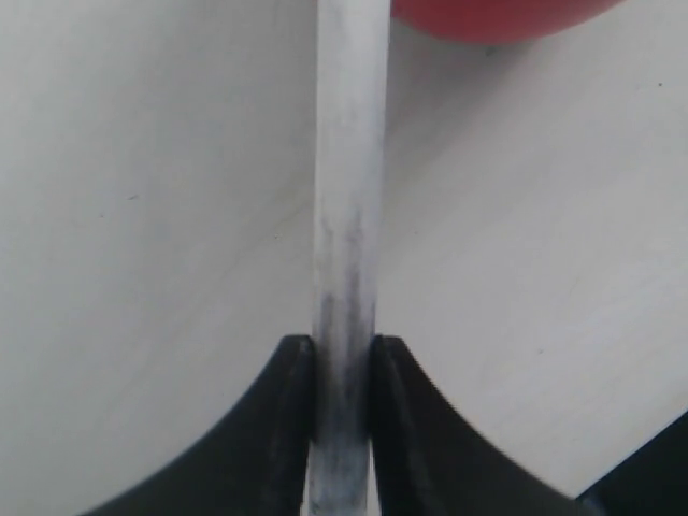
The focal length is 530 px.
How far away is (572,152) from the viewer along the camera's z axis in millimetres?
231

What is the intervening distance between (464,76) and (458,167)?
0.04 metres

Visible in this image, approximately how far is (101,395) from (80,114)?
0.14 m

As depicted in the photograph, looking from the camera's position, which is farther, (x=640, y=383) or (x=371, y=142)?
(x=640, y=383)

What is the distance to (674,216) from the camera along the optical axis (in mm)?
233

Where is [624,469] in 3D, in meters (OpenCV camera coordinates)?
(0.135, 0.113, 0.256)

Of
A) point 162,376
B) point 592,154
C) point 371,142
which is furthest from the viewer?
point 162,376

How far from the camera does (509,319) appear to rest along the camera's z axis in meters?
0.25

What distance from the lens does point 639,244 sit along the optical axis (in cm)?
23.6

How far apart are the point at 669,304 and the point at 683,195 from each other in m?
0.05

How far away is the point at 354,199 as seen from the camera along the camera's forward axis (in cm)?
11.6

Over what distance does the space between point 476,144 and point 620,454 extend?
0.534 feet

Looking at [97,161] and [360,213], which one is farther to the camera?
[97,161]

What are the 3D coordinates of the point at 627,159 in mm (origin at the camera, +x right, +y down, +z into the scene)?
(123, -32, 230)

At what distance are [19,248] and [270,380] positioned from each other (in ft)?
0.70

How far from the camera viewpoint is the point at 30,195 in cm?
24.9

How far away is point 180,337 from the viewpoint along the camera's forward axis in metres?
0.26

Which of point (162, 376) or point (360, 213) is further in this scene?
point (162, 376)

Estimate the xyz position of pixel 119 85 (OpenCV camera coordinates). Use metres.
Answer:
(-0.099, -0.066, 0.238)

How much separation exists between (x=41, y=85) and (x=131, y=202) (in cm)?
6.5

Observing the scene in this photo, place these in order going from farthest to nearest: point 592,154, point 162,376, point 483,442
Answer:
point 162,376, point 592,154, point 483,442

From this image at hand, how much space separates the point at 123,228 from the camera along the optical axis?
249 mm

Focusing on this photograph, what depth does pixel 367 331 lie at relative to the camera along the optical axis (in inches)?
4.43
